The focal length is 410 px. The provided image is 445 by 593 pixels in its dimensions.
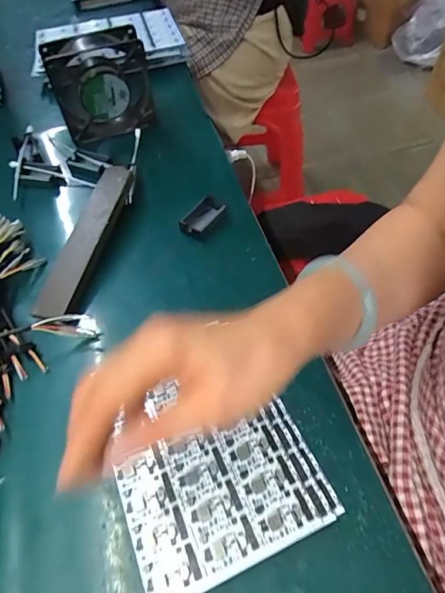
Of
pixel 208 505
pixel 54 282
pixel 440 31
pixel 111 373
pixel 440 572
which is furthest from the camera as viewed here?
pixel 440 31

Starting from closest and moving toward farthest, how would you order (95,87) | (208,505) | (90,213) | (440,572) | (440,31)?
1. (208,505)
2. (440,572)
3. (90,213)
4. (95,87)
5. (440,31)

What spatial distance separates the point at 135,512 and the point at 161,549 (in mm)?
30

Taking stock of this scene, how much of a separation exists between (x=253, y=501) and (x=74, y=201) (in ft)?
1.288

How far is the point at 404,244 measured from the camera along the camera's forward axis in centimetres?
33.8

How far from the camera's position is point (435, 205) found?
1.104 feet

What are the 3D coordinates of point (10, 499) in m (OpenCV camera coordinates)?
(-0.158, 0.152, 0.309)

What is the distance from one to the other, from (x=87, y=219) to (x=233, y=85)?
0.724 metres

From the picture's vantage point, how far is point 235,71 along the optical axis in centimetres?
97.8

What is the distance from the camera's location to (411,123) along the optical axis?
1745 millimetres

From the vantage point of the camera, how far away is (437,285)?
13.63 inches

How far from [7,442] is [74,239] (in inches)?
8.31

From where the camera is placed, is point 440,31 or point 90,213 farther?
point 440,31

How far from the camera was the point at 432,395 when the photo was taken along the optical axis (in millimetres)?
352

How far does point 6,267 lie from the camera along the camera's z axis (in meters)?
0.419

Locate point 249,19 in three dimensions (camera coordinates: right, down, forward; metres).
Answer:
(0.058, -0.602, 0.898)

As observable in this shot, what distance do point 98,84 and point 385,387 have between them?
1.591ft

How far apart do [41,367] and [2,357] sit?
35 mm

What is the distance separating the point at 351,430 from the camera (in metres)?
0.326

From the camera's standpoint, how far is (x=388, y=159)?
5.639ft

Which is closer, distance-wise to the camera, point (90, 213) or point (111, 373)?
point (111, 373)

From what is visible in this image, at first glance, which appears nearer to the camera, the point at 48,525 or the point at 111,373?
the point at 111,373

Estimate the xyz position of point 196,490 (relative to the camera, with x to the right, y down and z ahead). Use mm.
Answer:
(-18, 136, 290)
